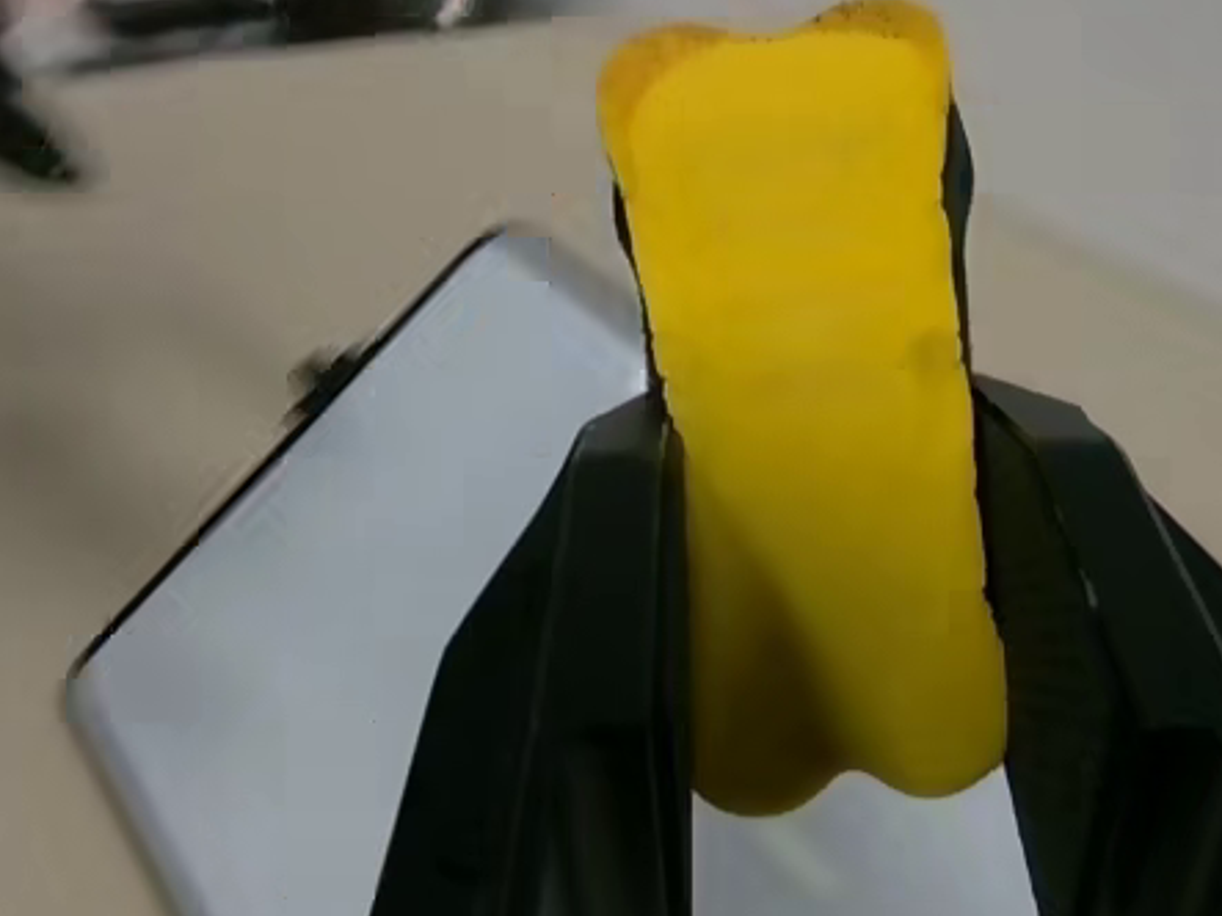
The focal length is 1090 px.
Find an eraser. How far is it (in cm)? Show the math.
Pixel: (812, 467)
Edges: (768, 35), (842, 771)
Apparent span = sqrt((842 - 768)^2 + (771 - 35)^2) = 740 px
Real span ≈ 5.8 cm
Depth = focal length * real span / apparent span = 1090 * 5.8 / 740 = 8.5 cm
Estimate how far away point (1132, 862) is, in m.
0.066
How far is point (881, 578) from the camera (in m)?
0.080
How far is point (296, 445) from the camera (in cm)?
34.6
